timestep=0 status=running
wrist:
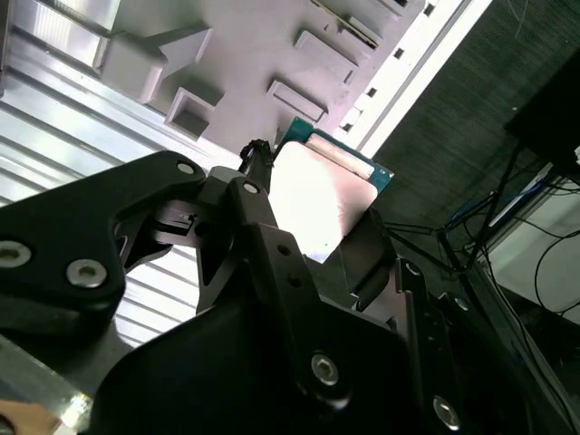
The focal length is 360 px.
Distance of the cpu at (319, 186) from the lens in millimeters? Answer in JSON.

{"estimate_mm": 142}

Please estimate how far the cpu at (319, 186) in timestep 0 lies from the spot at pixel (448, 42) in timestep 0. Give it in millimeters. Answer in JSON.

{"estimate_mm": 252}

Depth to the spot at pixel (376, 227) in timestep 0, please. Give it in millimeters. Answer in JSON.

{"estimate_mm": 139}

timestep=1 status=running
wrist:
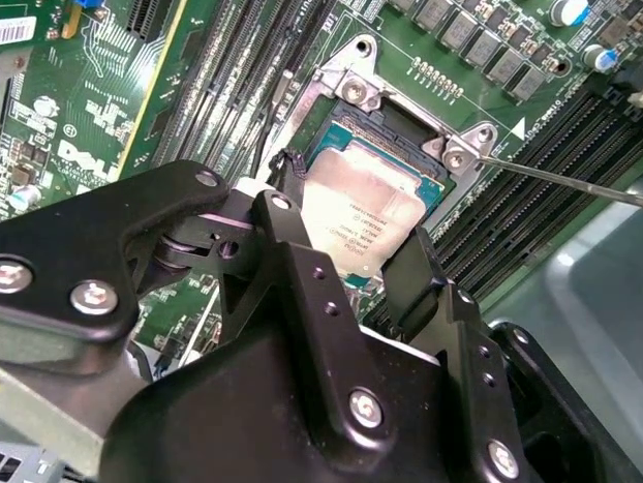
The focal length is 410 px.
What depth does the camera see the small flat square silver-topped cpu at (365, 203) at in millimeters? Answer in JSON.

{"estimate_mm": 141}

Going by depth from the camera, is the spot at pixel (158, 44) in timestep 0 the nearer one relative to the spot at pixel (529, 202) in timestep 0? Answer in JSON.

{"estimate": true}

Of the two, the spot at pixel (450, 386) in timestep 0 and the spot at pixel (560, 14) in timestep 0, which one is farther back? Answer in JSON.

{"estimate": "spot at pixel (560, 14) in timestep 0"}

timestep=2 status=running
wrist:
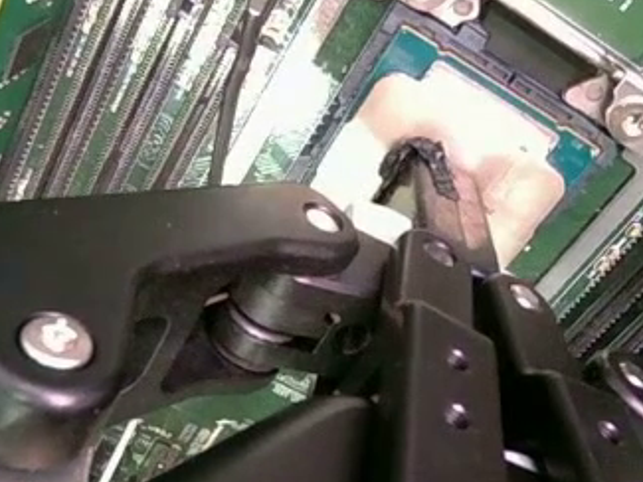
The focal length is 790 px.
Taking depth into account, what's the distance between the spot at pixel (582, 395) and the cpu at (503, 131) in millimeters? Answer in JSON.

{"estimate_mm": 64}

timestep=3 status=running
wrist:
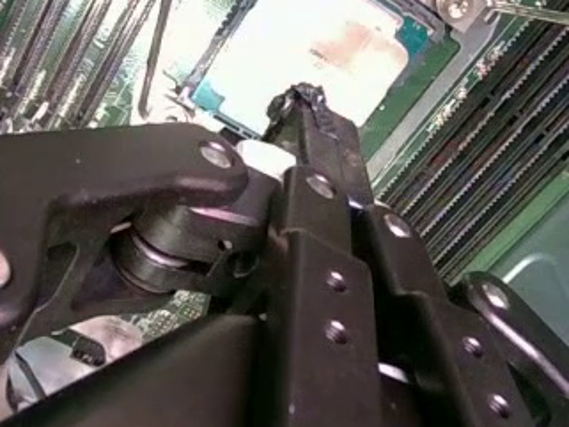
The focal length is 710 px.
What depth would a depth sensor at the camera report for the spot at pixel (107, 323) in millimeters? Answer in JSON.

{"estimate_mm": 257}

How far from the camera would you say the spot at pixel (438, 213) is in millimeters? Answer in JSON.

{"estimate_mm": 223}

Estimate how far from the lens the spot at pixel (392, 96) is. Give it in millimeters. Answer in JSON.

{"estimate_mm": 202}

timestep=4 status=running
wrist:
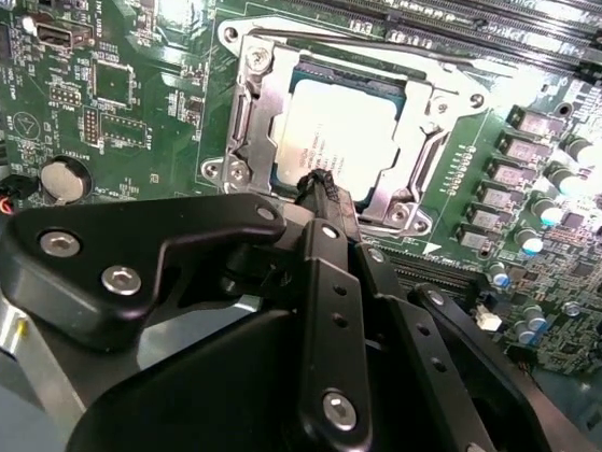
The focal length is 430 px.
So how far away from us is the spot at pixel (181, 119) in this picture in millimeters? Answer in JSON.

{"estimate_mm": 178}

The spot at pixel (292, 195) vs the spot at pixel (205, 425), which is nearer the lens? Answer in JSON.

{"estimate": "spot at pixel (205, 425)"}

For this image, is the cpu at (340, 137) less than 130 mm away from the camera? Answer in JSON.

{"estimate": false}

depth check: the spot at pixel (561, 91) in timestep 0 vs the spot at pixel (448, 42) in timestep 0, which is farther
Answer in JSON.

{"estimate": "spot at pixel (561, 91) in timestep 0"}

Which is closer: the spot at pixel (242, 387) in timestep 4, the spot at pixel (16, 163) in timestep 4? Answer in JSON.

{"estimate": "spot at pixel (242, 387) in timestep 4"}

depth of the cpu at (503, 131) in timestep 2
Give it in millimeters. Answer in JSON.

{"estimate_mm": 147}

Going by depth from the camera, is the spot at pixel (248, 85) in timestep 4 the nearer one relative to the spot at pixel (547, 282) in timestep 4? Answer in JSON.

{"estimate": true}

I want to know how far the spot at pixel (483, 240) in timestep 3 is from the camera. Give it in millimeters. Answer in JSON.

{"estimate_mm": 228}

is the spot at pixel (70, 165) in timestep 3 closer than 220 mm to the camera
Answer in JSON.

{"estimate": true}

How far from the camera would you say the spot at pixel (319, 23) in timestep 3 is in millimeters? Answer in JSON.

{"estimate_mm": 184}

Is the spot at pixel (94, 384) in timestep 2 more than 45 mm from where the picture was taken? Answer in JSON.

{"estimate": true}

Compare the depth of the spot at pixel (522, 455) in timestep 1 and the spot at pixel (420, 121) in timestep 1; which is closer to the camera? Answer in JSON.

{"estimate": "spot at pixel (522, 455) in timestep 1"}

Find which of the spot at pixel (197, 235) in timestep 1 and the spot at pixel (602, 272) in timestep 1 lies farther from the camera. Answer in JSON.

{"estimate": "spot at pixel (602, 272) in timestep 1"}

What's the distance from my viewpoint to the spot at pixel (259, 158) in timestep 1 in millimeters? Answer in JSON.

{"estimate_mm": 164}

